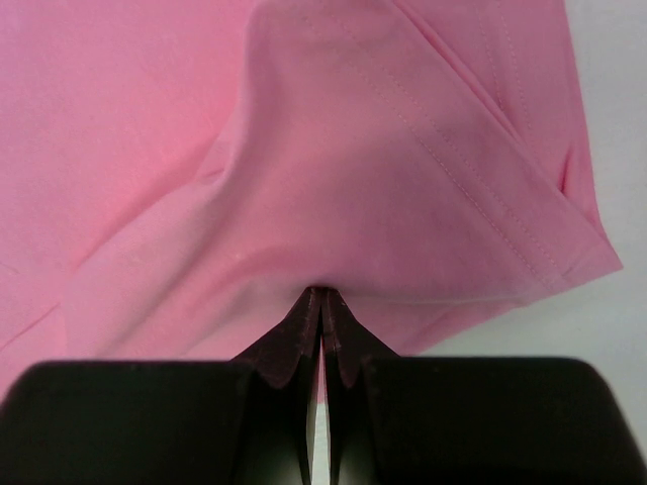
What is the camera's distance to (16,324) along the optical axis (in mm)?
162

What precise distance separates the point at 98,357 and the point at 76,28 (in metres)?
0.123

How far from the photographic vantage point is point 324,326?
0.105 m

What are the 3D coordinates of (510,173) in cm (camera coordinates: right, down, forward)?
(6.8, -2.4, 14.2)

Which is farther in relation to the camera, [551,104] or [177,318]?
[177,318]

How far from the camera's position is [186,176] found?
5.67 inches

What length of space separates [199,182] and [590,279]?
15.6cm

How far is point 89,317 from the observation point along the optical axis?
0.519ft

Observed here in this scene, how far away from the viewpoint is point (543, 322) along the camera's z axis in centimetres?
16.5

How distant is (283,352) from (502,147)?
4.20 inches

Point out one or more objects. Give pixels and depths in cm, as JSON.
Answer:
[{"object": "pink t-shirt", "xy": [394, 173], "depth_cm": 14.2}, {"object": "pale worktop", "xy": [606, 313], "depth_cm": 16.3}]

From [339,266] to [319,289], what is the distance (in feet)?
0.040

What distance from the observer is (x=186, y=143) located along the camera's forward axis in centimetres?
13.7

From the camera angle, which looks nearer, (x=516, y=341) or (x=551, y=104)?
(x=551, y=104)

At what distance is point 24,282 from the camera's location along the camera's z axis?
15.6 centimetres

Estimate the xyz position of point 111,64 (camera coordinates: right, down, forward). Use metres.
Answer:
(-0.068, -0.058, 0.129)

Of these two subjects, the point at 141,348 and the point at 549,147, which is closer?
the point at 549,147

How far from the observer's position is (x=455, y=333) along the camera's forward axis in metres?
0.167
